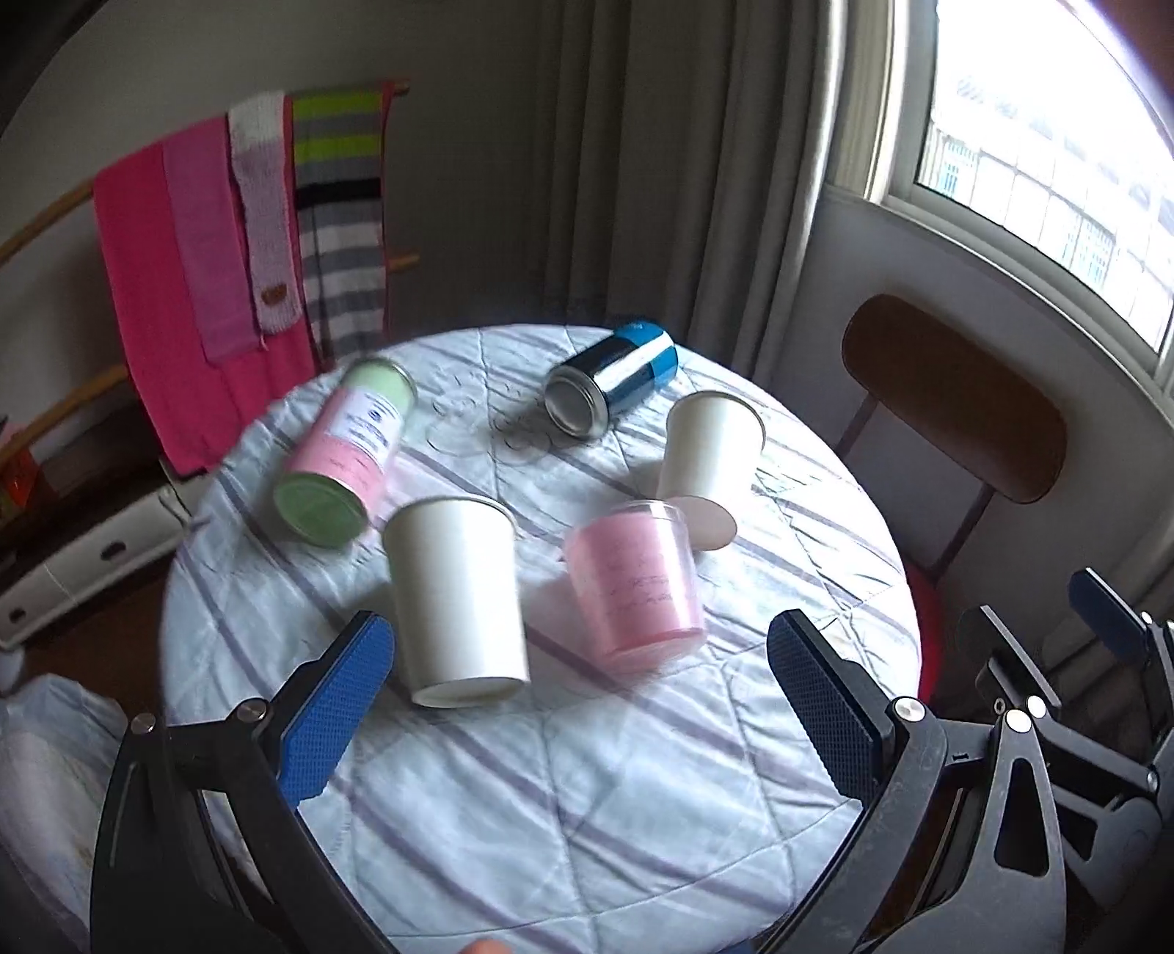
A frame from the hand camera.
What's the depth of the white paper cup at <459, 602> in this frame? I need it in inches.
Looks like 7.1 inches.
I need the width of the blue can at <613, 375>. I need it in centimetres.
Something like 5.8 centimetres.
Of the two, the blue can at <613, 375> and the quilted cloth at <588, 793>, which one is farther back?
The blue can is further away.
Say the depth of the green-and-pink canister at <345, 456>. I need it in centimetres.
Approximately 23.6 centimetres.
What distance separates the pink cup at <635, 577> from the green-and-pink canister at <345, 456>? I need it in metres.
Estimated: 0.173 metres.
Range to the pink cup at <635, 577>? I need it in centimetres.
Maybe 19.7 centimetres.
